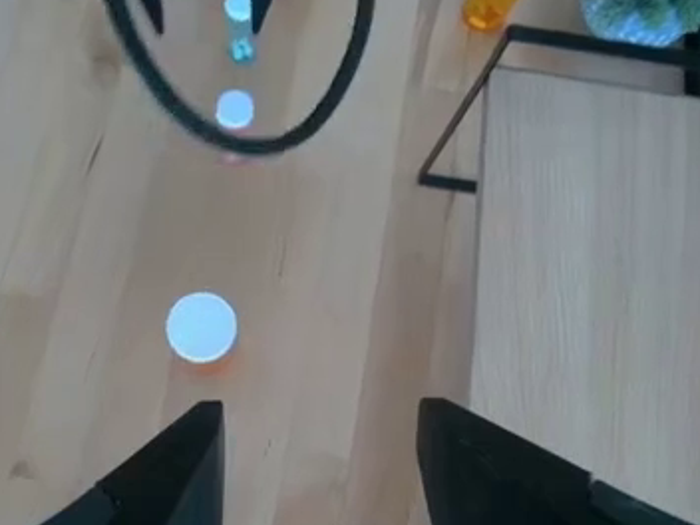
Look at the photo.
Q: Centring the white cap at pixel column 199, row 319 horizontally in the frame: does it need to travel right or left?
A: Right.
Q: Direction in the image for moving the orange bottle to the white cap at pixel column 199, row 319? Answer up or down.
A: Down.
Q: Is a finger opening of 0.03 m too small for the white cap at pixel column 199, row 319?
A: Yes.
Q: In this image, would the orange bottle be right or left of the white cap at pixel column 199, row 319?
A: Right.
